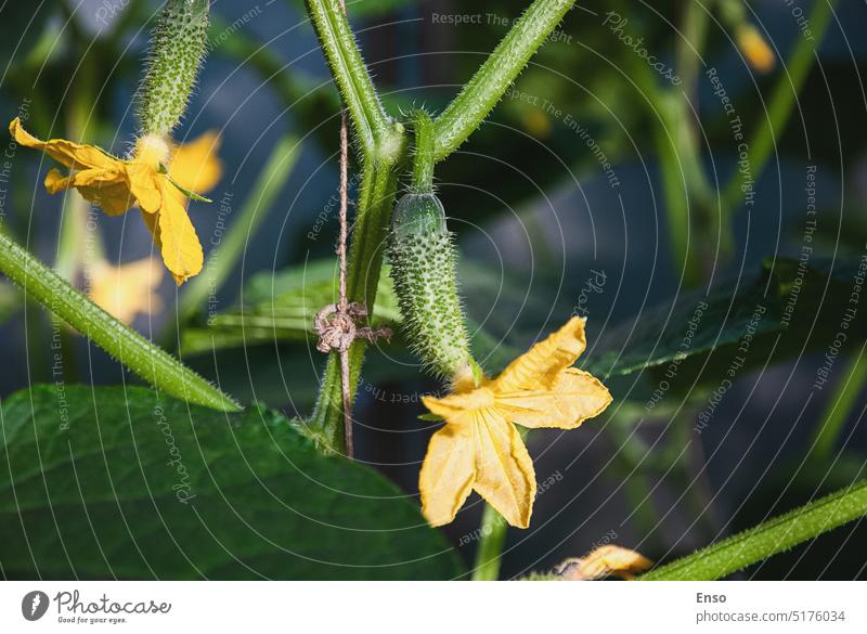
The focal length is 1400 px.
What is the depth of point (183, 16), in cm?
30.4
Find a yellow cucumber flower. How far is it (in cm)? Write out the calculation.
Position in the image: (139, 185)
Edge pixels: (9, 127), (197, 237)
Size in pixels = sqrt((197 - 9)^2 + (237 - 127)^2) = 218 px
True size: about 4.7 cm
Distance = focal length * true size / size in pixels = 1400 * 4.7 / 218 = 30.2 cm
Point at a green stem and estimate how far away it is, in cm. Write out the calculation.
Position in the image: (361, 294)
Edge pixels: (324, 450), (383, 164)
Size in pixels = sqrt((383 - 324)^2 + (450 - 164)^2) = 292 px
True size: about 6.4 cm
Distance = focal length * true size / size in pixels = 1400 * 6.4 / 292 = 30.7 cm
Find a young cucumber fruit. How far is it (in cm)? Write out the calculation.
Position in the image: (429, 285)
Edge pixels: (410, 194), (447, 378)
Size in pixels = sqrt((447 - 410)^2 + (378 - 194)^2) = 188 px
True size: about 3.9 cm
Distance = focal length * true size / size in pixels = 1400 * 3.9 / 188 = 29.0 cm
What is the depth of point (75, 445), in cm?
30.1
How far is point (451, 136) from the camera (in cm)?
30.6
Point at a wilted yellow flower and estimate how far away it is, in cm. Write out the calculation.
Position in the image: (494, 432)
Edge pixels: (425, 515), (585, 341)
Size in pixels = sqrt((585 - 425)^2 + (515 - 341)^2) = 236 px
True size: about 4.9 cm
Distance = focal length * true size / size in pixels = 1400 * 4.9 / 236 = 29.1 cm
